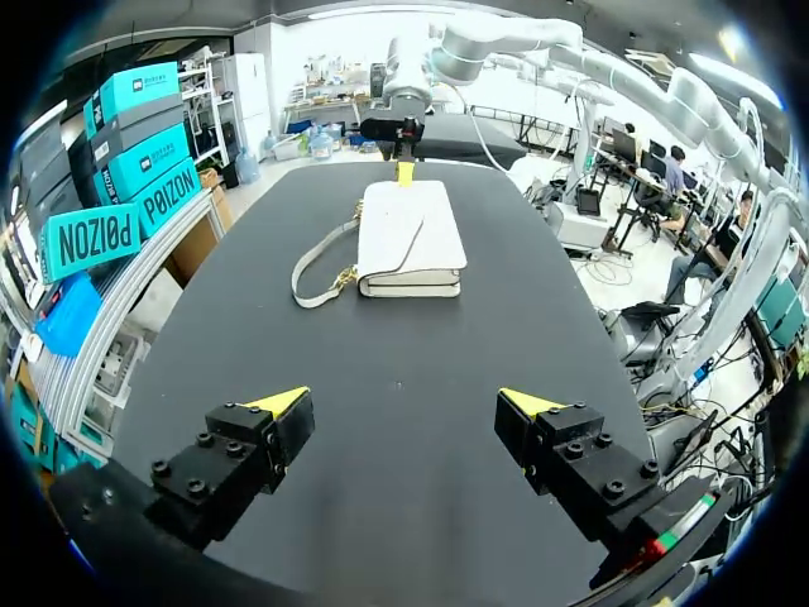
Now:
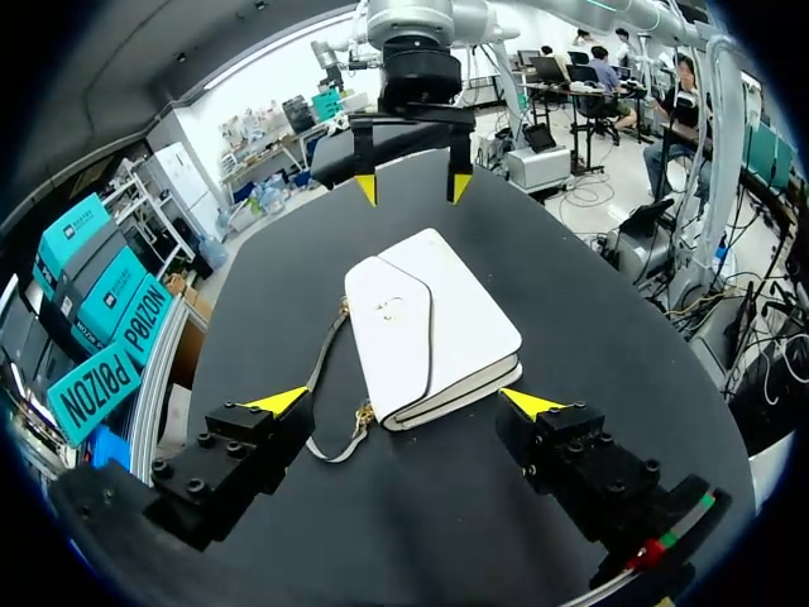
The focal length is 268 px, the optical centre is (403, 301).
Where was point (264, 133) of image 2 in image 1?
[343, 82]
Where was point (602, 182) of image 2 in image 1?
[625, 267]
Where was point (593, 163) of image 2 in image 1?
[624, 247]
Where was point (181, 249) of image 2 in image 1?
[219, 152]
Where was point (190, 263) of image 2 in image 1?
[221, 168]
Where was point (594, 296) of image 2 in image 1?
[580, 340]
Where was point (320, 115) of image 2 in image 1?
hidden
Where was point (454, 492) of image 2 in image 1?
[417, 441]
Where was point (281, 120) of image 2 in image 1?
[363, 78]
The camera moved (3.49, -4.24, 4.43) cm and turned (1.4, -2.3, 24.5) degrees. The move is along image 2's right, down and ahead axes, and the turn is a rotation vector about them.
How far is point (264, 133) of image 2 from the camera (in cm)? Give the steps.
Same point in image 1: (343, 82)
Lens distortion: too large to triangulate
Depth by eye ~ 340.9 cm
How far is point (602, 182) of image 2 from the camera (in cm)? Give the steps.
Same point in image 1: (625, 267)
Lens distortion: too large to triangulate
Depth by eye ~ 159.9 cm
